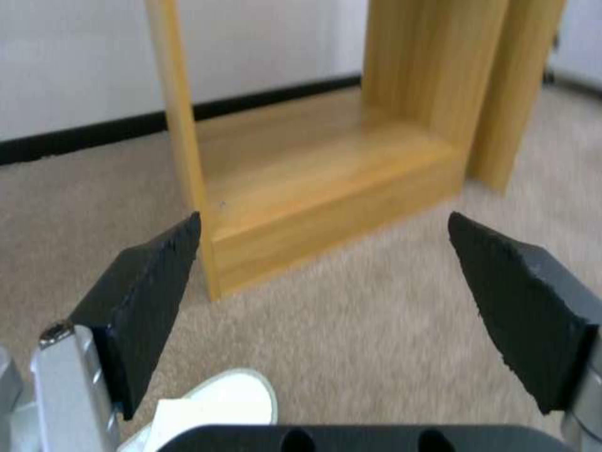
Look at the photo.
depth of the spot at pixel [267, 124]
Measure in centimeters.
73 centimeters

Tell me the distance from the viewpoint to the spot at pixel [318, 136]. Measure in centimeters.
69 centimeters

Tell me how far it is between the spot at pixel [524, 34] and the spot at pixel [18, 95]. Measure in centimeters.
113 centimeters

Compare the spot at pixel [521, 294] with the spot at pixel [224, 300]: which one is closer to the camera?
the spot at pixel [521, 294]

How much farther into the scene does the spot at pixel [18, 95] lie than the spot at pixel [382, 157] (centimeters)?
13 centimeters

